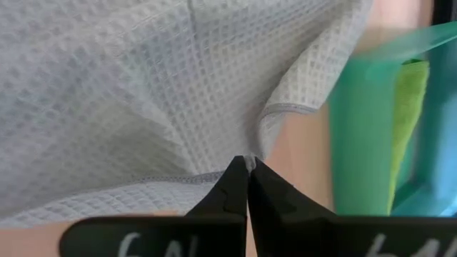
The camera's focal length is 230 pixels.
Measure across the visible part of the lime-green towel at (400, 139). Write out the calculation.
True size: about 13.4 cm
Opposite edges: (389, 198), (415, 60)
Size in pixels = sqrt((415 - 389)^2 + (198 - 60)^2) = 140 px
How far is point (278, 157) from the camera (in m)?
0.227
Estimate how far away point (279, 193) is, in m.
0.068
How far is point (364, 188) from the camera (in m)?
0.239
